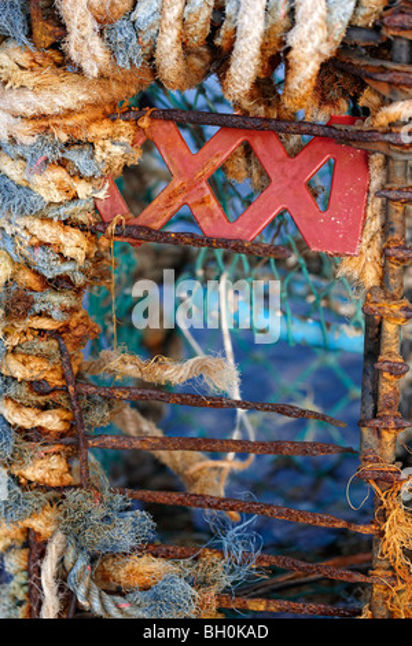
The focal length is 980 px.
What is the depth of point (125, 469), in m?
0.767
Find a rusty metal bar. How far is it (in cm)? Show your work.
Location: (202, 444)
Edges: (37, 441), (353, 450)
Apparent span = sqrt((353 - 37)^2 + (450 - 441)^2) = 316 px
True span: about 18.0 cm
Distance from the camera = focal length * true span / apparent span = 980 * 18.0 / 316 = 55.8 cm
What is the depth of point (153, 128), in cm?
54.8
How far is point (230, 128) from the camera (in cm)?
54.1
